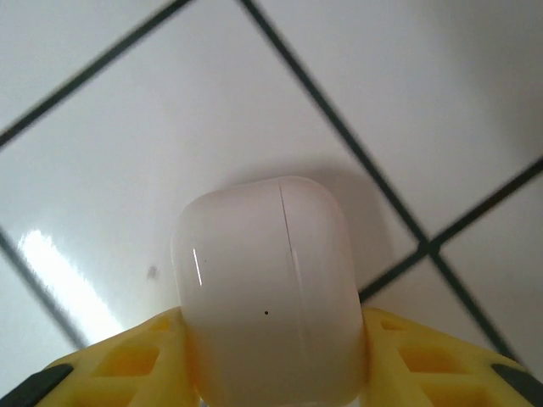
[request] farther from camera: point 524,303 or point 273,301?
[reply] point 524,303
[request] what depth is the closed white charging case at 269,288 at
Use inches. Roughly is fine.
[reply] 3 in
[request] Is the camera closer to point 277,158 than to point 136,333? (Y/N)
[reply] N
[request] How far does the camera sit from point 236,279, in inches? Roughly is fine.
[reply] 3 in
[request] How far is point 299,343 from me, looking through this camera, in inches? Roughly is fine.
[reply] 3 in
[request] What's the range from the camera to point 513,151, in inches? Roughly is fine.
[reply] 4 in
